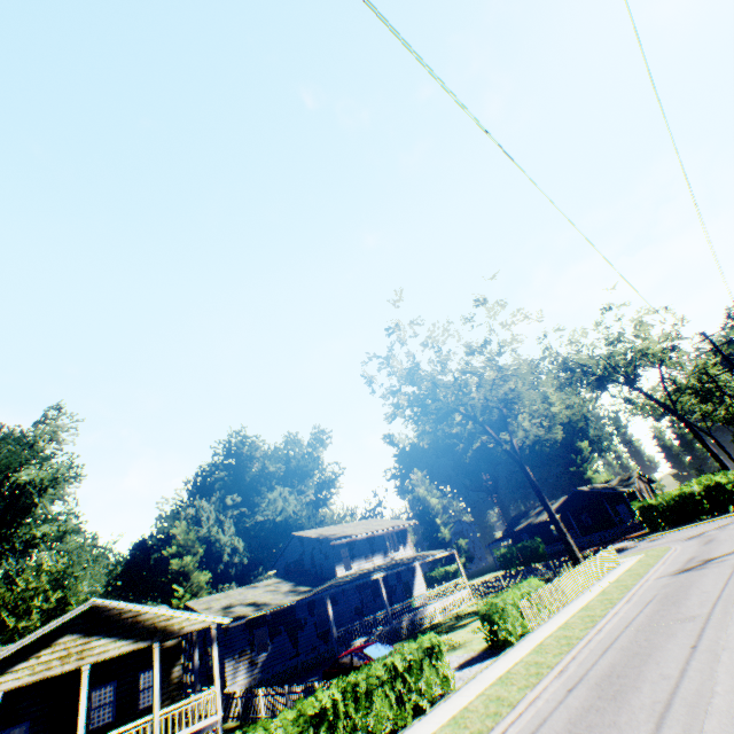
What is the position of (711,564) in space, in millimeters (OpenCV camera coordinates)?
(16947, 9728, 18047)

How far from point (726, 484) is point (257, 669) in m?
43.3

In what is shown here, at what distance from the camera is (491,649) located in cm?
1647

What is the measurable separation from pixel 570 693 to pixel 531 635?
22.8ft

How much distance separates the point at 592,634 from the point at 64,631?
67.7 ft

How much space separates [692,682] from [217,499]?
168 ft

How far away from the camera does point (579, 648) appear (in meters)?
12.9

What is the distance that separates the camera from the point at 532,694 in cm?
1045

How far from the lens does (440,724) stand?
10.5 m

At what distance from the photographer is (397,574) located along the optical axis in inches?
1393

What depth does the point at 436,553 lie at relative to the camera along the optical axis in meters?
33.3

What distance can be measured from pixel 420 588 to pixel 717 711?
32632mm

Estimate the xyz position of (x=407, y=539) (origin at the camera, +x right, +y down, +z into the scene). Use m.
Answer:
(4.28, 18.15, 38.59)

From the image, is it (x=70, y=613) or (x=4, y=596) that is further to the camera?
(x=4, y=596)

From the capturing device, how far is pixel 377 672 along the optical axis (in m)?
11.3

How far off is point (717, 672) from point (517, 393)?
94.1 ft

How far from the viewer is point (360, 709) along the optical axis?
10.7 meters

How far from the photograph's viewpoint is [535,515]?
2336 inches

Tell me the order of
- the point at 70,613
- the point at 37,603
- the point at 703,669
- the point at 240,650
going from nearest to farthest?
the point at 703,669
the point at 70,613
the point at 240,650
the point at 37,603

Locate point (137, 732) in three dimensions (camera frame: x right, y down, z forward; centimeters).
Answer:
(-1115, 1771, 1780)

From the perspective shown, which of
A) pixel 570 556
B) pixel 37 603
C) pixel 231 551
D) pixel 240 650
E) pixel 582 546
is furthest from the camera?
pixel 37 603

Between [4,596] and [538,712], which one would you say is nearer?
[538,712]

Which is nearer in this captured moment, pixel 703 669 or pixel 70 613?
pixel 703 669
